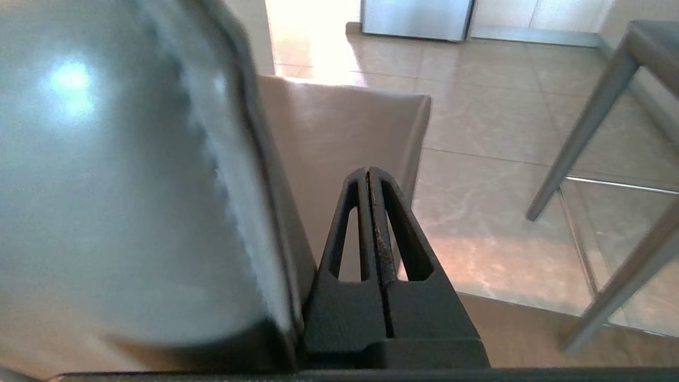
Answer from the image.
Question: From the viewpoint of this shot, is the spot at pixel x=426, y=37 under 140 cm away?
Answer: No.

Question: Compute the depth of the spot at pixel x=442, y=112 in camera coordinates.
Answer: Roughly 155.6 cm.

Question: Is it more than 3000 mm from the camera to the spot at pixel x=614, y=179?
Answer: No.

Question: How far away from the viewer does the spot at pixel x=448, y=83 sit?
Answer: It's roughly 176.9 cm from the lens.

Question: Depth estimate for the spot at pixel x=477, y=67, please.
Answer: Around 191.5 cm.

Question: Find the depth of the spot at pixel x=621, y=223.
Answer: It's roughly 108.6 cm from the lens.

